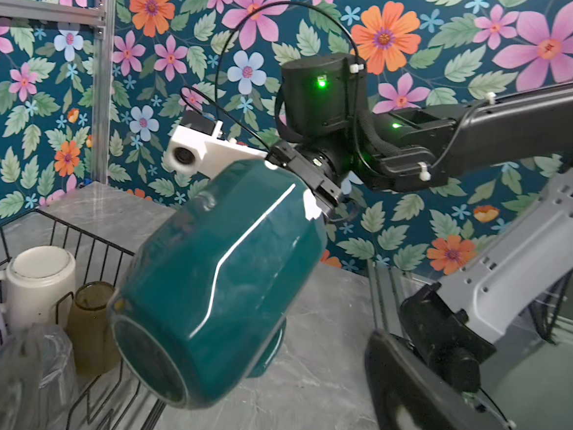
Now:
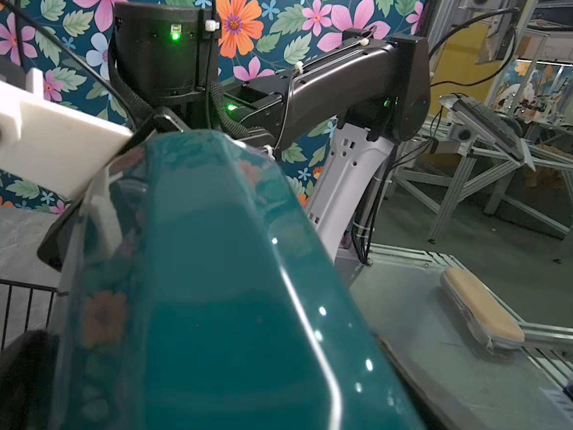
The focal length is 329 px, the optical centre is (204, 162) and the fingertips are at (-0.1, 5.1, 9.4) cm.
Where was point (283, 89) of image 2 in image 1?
[459, 116]
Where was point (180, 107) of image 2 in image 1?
[332, 134]
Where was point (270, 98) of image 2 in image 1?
[440, 122]
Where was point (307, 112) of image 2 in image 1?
[491, 143]
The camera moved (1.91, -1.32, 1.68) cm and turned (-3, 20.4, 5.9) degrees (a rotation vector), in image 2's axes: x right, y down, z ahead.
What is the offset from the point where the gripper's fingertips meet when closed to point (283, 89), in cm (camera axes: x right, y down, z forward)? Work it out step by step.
Same point in image 1: (459, 116)
Lens distortion: small, but non-square pixels can throw off triangulation
Estimated depth ≈ 30.1 cm
Right of the camera ≈ 7.3 cm
Down from the camera ≈ -6.3 cm
Offset = (right, down, depth) − fingertips = (7.3, -6.3, 30.1) − (-0.1, 5.1, 9.4) = (7.4, -11.4, 20.7) cm
Would closing now pinch that exact spot? no
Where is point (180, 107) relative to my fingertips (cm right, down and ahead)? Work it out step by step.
Same point in image 1: (332, 134)
Lens distortion: small
Without the rotation = (332, 134) rotated by (3, -20.4, -5.9) degrees = (205, 112)
Disparity in x = 205 − 180 = 25 px
Pixels from centre = 205 − 204 = 1 px
Depth = (focal length × move right − pixels from centre × move ahead) / disparity = (329 × 1.91 − 1 × 1.68) / 25 = (628.39 − 1.68) / 25 = 626.71 / 25 = 25.1 cm
Right of the camera ≈ -1.8 cm
Down from the camera ≈ -3.9 cm
Offset = (right, down, depth) − fingertips = (-1.8, -3.9, 25.1) − (-0.1, 5.1, 9.4) = (-1.7, -9.0, 15.7) cm
Would closing now pinch that exact spot? no
